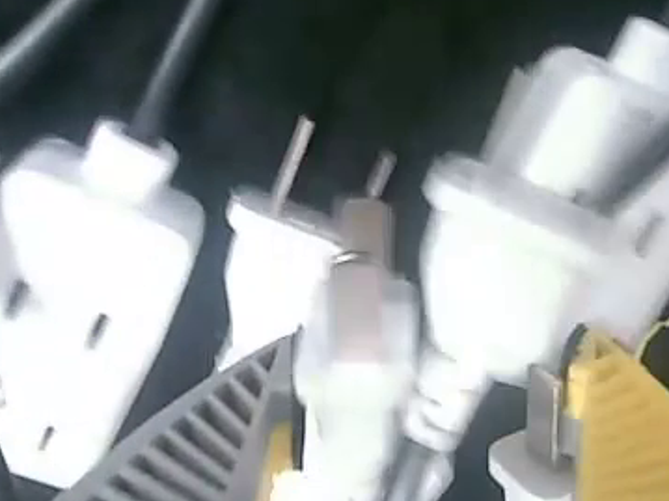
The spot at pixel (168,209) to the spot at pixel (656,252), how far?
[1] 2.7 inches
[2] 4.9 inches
1
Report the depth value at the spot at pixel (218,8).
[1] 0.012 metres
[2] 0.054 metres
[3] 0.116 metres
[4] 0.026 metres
3
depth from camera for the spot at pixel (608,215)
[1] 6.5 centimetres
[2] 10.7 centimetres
2
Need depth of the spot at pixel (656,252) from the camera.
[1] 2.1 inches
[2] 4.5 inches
2
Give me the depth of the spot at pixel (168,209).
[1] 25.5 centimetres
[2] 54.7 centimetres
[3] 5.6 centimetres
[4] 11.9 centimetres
4
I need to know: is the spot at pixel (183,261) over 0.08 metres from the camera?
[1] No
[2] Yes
2
